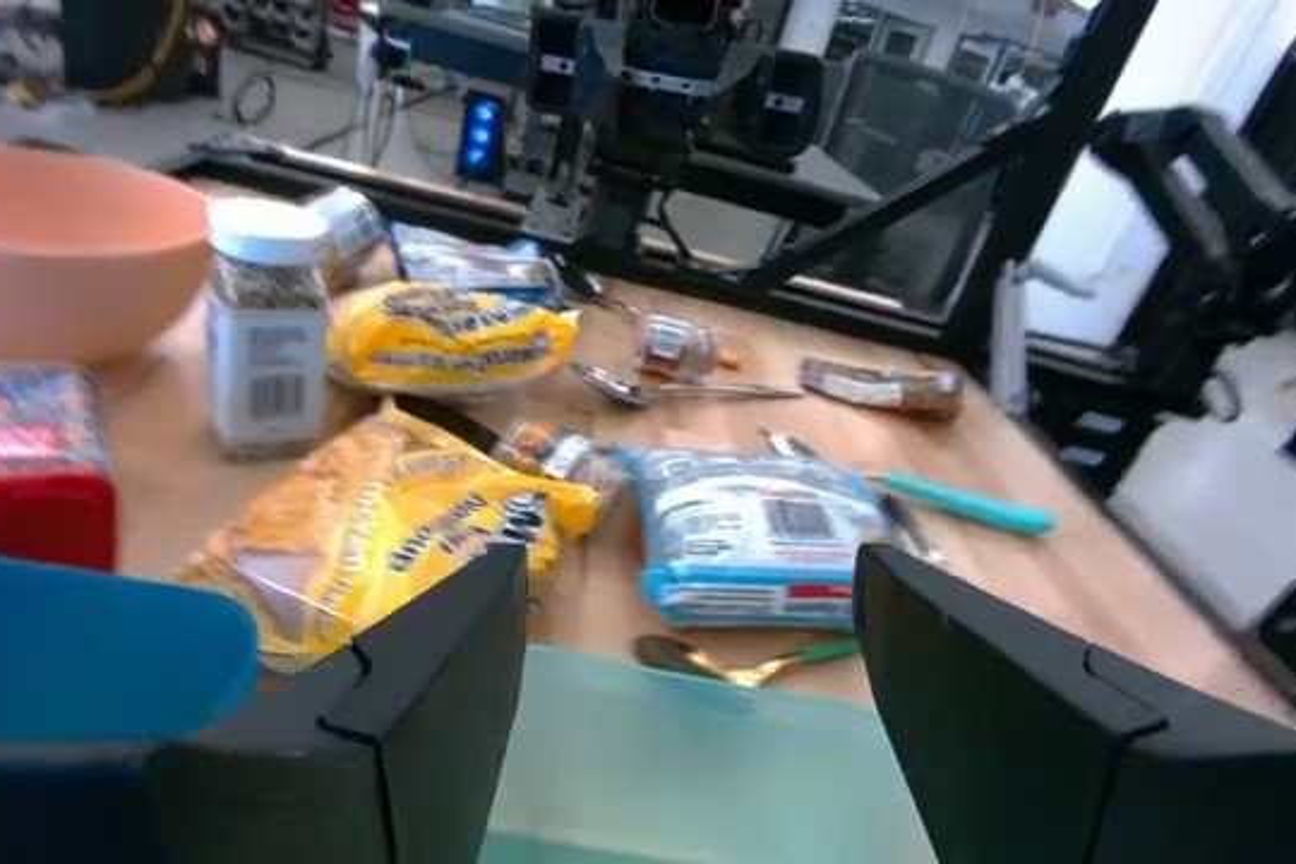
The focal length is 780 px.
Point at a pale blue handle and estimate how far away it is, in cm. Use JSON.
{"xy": [1023, 519], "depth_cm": 47.5}
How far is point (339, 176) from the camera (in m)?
0.738
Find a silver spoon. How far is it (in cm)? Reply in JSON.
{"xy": [634, 394], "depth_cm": 49.9}
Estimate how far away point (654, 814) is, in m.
0.246
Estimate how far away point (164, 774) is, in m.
0.035
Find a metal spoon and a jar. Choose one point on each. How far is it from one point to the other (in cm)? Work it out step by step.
Metal spoon: at (661, 651), depth ≈ 30.9 cm
Jar: at (267, 298), depth ≈ 31.4 cm
Difference in the image plane ≈ 21.3 cm
Depth difference = 31.4 - 30.9 = 0.5 cm
Straight-line distance = √(difference in the image plane² + depth difference²) = √(21.3² + 0.5²) = 21.3 cm
